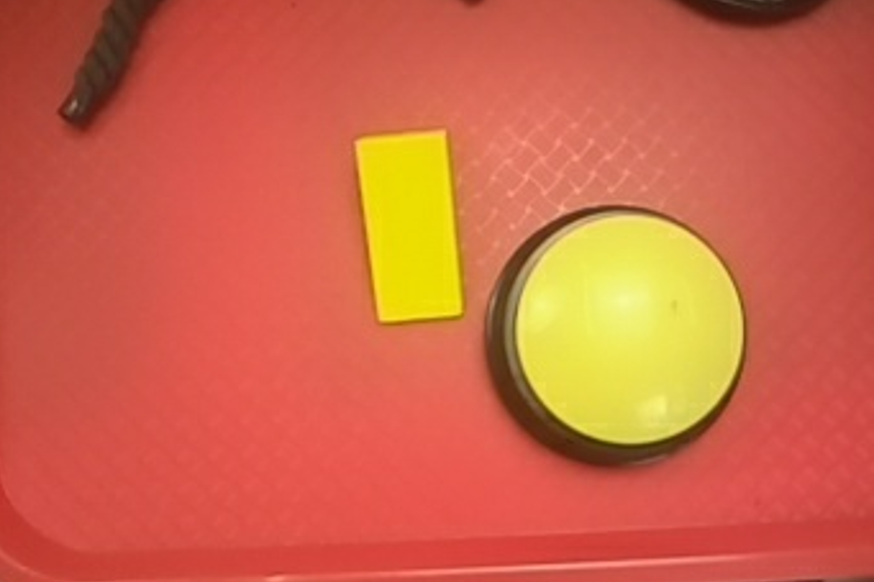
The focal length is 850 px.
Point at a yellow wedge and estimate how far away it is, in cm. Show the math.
Pixel: (408, 226)
Endpoints: (401, 135), (419, 321)
Size in the image = sqrt((419 - 401)^2 + (321 - 135)^2) = 187 px
True size ≈ 6.2 cm
Distance from the camera = focal length * true size / size in the image = 850 * 6.2 / 187 = 28.2 cm
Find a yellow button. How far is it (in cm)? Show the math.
Pixel: (618, 332)
Endpoints: (511, 328), (744, 328)
Size in the image = 744 - 511 = 233 px
True size ≈ 7.4 cm
Distance from the camera = focal length * true size / size in the image = 850 * 7.4 / 233 = 27.0 cm
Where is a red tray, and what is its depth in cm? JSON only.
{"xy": [39, 429], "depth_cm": 28.6}
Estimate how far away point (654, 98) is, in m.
0.296
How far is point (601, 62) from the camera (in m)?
0.296
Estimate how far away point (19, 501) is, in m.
0.285
